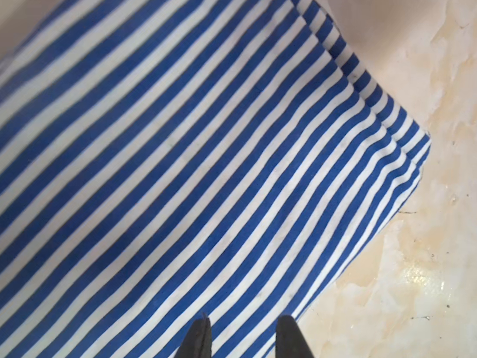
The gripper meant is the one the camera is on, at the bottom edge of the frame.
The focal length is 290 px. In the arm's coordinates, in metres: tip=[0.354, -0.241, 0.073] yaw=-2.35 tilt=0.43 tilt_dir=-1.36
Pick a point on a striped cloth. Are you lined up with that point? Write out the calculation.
Striped cloth: pixel (171, 166)
Going straight down, the gripper lands at: (209, 261)
Gap right in the image ≈ -0.018 m
Gap up in the image ≈ 0.048 m
Image right, in the arm's axes = (cos(yaw), sin(yaw)) = (cos(-2.35), sin(-2.35)) = (-0.703, -0.711)
Image up, in the arm's axes = (-sin(yaw), cos(yaw)) = (0.711, -0.703)
Move = gap right × image right + gap up × image up = -0.018 × (-0.703, -0.711) + 0.048 × (0.711, -0.703) = (0.047, -0.021) m
New position = tip + move = (0.354, -0.241) + (0.047, -0.021) = (0.401, -0.262) m
Distance to move = √(0.047² + (-0.021)²) = 0.051 m
Lined up (within 0.02 m)? 0.051 ≥ 0.02, so no
